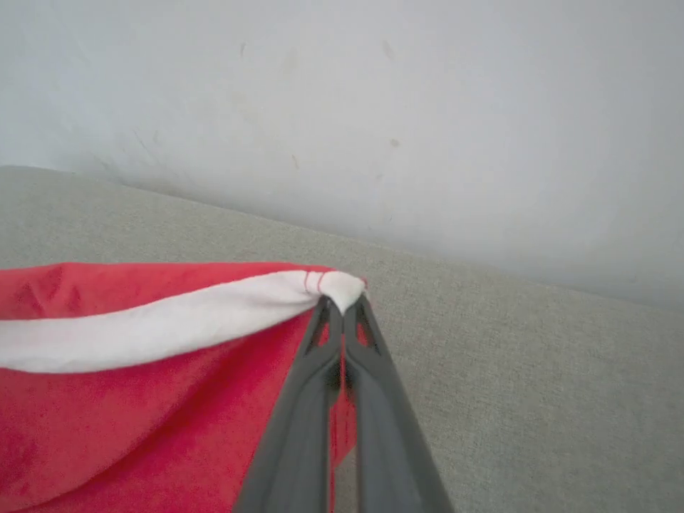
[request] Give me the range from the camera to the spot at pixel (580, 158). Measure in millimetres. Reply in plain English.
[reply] Looks like 300 mm.
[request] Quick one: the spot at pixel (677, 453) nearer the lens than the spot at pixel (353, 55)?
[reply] Yep.
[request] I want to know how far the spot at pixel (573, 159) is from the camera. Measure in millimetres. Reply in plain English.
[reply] The spot at pixel (573, 159) sits about 302 mm away.
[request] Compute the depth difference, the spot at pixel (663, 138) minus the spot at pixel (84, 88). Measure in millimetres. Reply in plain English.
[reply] That's about -204 mm.
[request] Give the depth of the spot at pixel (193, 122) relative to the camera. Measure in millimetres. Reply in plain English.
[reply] Looks like 440 mm.
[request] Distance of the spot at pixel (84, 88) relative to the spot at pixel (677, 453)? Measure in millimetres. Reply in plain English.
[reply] I get 711 mm.
